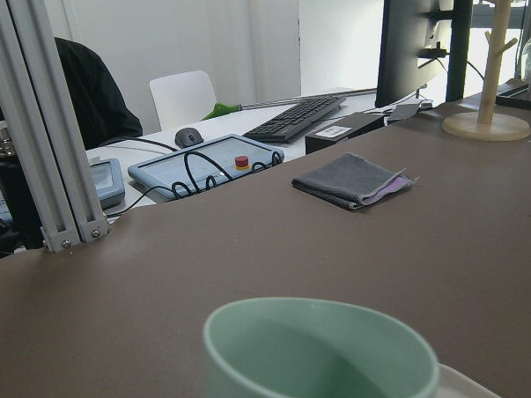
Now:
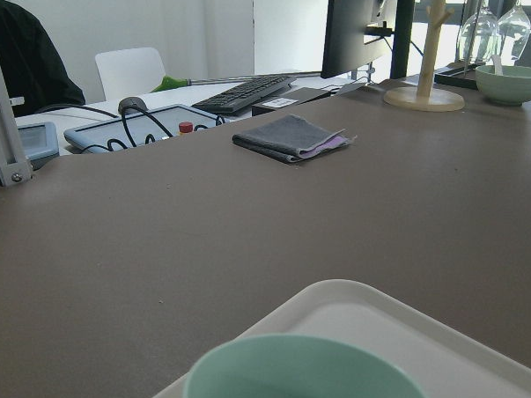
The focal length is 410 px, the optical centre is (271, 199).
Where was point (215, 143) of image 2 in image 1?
[275, 187]
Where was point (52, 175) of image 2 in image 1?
[126, 228]
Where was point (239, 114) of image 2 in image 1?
[291, 141]
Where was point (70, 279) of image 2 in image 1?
[153, 348]
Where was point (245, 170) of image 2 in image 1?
[307, 219]
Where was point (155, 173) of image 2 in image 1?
[221, 223]
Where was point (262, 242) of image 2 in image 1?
hidden
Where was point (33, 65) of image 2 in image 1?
[95, 100]
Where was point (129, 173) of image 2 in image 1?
[197, 224]
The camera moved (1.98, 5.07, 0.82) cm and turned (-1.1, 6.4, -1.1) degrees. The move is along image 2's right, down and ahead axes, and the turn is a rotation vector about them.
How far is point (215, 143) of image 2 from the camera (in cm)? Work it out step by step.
Match in image 1: (275, 187)
Lens distortion: small
Corrected for the turn = (275, 187) rotated by (1.1, -6.4, 1.1) degrees = (229, 179)
Disparity in y = 179 - 143 = 36 px
Pixels from centre = 179 - 199 = -20 px
Depth = (focal length · move down - pixels from centre · move ahead) / disparity = (410 · 5.07 - (-20) · 0.82) / 36 = (2078.7 - (-16.4)) / 36 = 2095.1 / 36 = 58.2 cm
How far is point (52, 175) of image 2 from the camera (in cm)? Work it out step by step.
Match in image 1: (126, 228)
Lens distortion: small
Corrected for the turn = (126, 228) rotated by (1.1, -6.4, 1.1) degrees = (72, 218)
Disparity in y = 218 - 175 = 43 px
Pixels from centre = 218 - 199 = 19 px
Depth = (focal length · move down - pixels from centre · move ahead) / disparity = (410 · 5.07 - 19 · 0.82) / 43 = (2078.7 - 15.58) / 43 = 2063.12 / 43 = 48.0 cm
